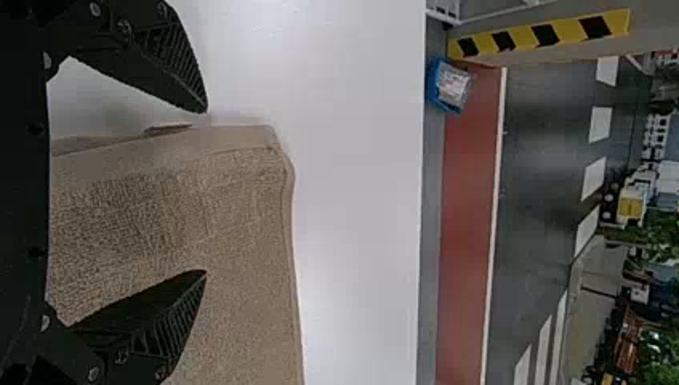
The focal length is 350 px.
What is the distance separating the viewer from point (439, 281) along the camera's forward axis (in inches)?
89.13

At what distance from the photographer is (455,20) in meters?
1.82

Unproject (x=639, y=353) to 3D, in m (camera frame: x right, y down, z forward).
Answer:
(7.951, 4.307, 9.116)

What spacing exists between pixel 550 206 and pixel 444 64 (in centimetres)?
324.5

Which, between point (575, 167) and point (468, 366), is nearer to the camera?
point (468, 366)

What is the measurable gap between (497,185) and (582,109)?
3.18 meters

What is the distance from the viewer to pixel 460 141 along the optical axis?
2.23 meters

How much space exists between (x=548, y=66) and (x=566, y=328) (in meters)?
4.68

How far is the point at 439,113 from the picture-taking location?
6.563ft

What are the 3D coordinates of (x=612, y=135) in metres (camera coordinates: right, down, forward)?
(5.696, -1.160, 7.167)

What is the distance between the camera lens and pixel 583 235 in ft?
20.35

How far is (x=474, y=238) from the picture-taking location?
8.530ft

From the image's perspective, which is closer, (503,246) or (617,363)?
(503,246)

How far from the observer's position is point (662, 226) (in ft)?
23.04

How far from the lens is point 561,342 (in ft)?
18.81

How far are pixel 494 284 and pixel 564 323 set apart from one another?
151.18 inches

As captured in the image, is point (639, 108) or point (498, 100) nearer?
point (498, 100)
